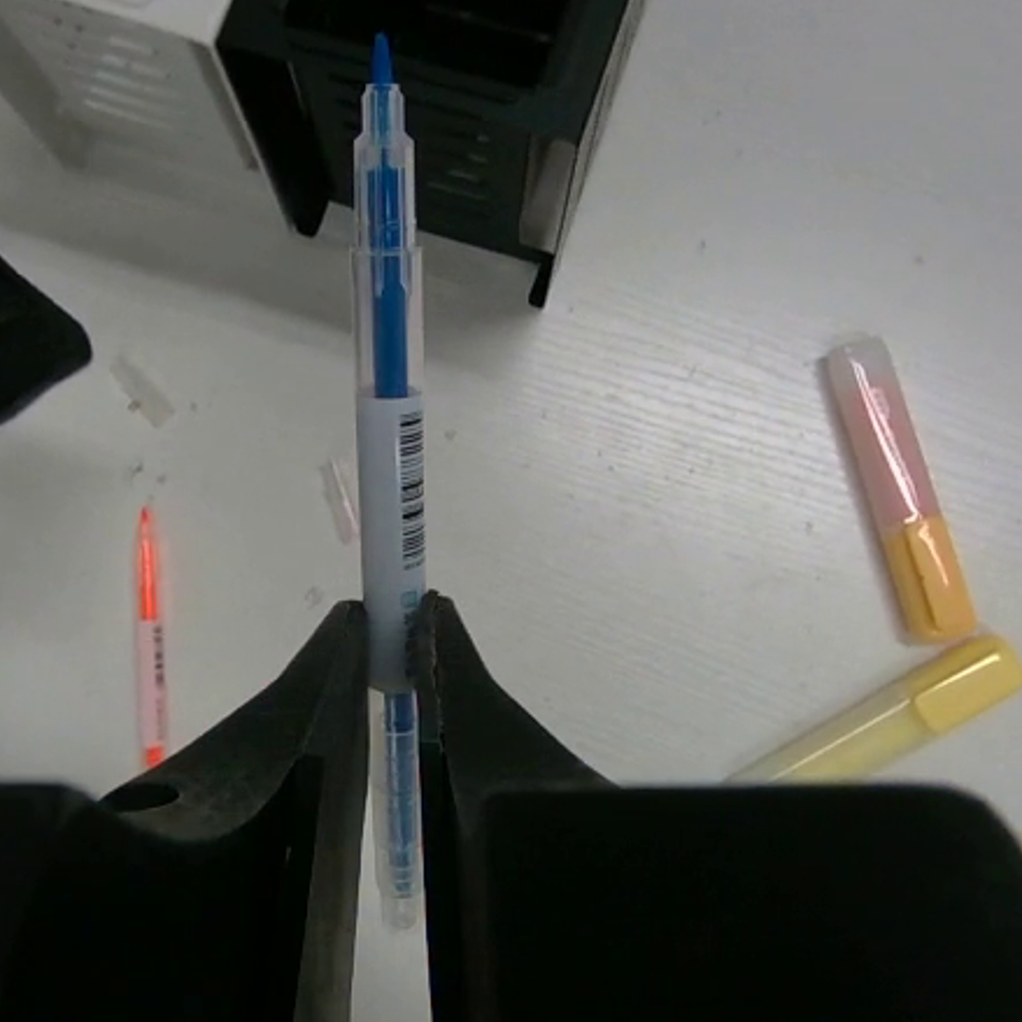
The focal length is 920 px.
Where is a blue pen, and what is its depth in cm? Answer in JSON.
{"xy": [387, 259], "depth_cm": 12.4}
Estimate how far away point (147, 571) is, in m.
0.362
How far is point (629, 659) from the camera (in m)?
0.353
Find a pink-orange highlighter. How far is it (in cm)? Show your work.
Pixel: (920, 552)
Opposite edges: (855, 344), (947, 642)
Size in the image = √((947 − 855)² + (642 − 344)²) = 312 px
Real size ≈ 11.8 cm
Depth = focal length × real size ÷ size in the image = 920 × 11.8 ÷ 312 = 34.8 cm
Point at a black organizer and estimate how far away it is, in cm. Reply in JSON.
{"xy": [501, 26], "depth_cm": 34.5}
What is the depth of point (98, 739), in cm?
35.7
